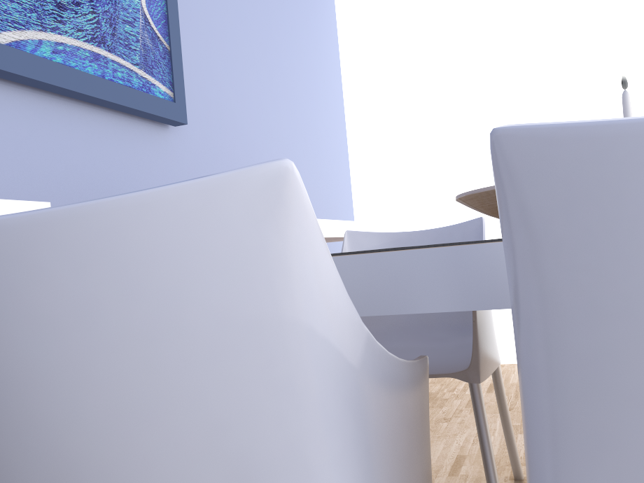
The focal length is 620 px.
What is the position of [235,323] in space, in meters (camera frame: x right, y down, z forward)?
(-0.06, 0.06, 0.45)

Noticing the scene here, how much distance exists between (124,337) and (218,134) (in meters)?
2.02

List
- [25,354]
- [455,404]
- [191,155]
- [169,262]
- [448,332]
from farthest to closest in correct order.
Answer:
[455,404] > [191,155] > [448,332] > [25,354] > [169,262]

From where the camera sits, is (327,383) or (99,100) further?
(99,100)

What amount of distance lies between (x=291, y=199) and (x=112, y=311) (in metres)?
0.15

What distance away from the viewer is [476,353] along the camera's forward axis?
1491 millimetres

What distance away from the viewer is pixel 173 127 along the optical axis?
212 centimetres

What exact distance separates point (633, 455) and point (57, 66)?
1553 millimetres

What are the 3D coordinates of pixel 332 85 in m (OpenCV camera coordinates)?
(0.06, -0.94, 3.72)

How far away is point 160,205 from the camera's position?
0.43 m

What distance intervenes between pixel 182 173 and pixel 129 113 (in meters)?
0.33

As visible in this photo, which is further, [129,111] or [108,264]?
[129,111]

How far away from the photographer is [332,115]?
12.1 feet

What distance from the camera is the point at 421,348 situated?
71.3 inches

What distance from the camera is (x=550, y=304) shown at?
1.26 feet

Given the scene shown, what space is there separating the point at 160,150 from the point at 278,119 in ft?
3.29

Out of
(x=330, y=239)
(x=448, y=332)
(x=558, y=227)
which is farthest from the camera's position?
(x=330, y=239)

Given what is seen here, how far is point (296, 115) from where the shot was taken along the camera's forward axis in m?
3.15

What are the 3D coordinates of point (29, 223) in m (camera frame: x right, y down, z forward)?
(-0.21, -0.01, 0.44)

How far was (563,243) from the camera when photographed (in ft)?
1.20

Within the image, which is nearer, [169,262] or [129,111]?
[169,262]

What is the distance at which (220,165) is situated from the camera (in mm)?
2392

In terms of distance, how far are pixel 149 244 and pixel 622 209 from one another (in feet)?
0.99
